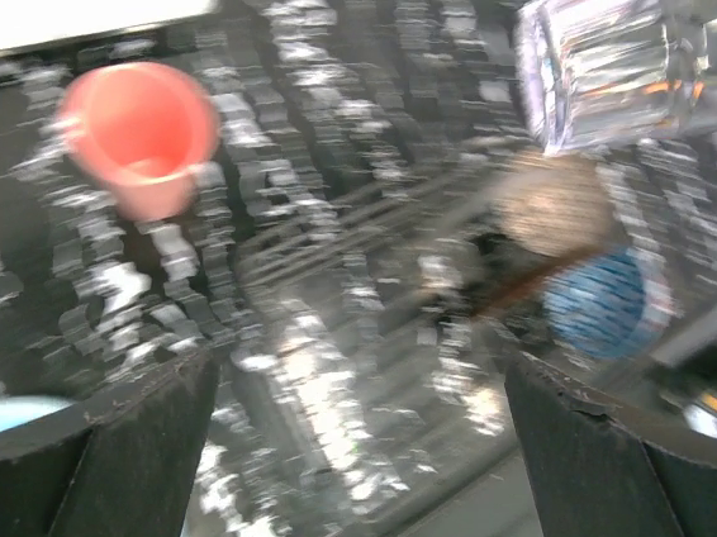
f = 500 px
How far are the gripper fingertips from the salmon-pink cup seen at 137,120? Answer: Something like 33.4 centimetres.
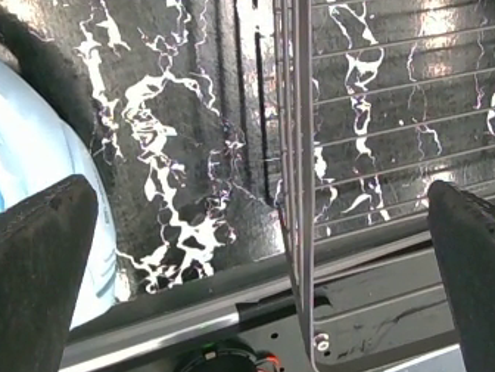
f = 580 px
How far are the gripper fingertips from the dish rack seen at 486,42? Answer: Something like 29.7 centimetres.
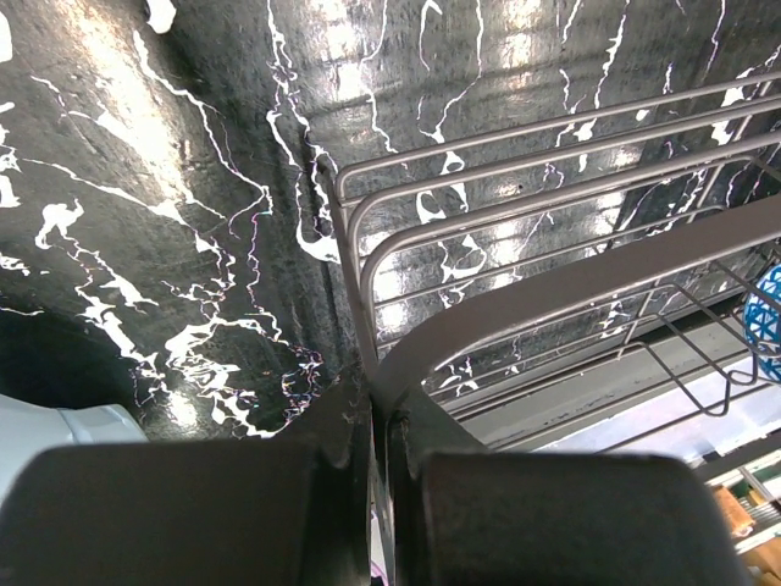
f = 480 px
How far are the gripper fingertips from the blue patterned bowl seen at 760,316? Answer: Something like 33.1 centimetres.
